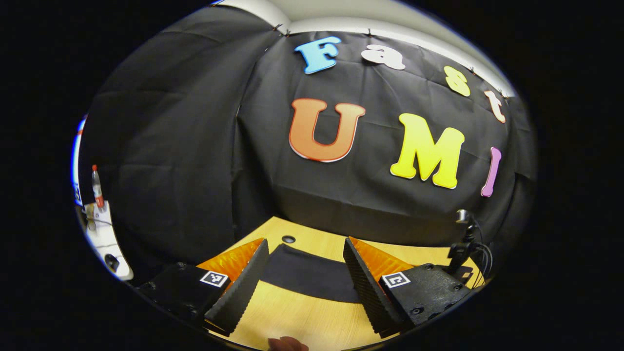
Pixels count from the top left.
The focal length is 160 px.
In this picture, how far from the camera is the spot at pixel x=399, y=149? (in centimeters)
approximately 52.7 centimeters
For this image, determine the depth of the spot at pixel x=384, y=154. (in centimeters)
approximately 54.5 centimeters
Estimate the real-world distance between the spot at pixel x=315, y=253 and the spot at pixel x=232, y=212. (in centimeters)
approximately 50.8 centimeters
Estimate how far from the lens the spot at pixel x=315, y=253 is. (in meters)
approximately 0.476 meters
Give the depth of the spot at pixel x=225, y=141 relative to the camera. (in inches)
approximately 24.9 inches
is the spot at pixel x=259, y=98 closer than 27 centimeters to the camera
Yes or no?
no
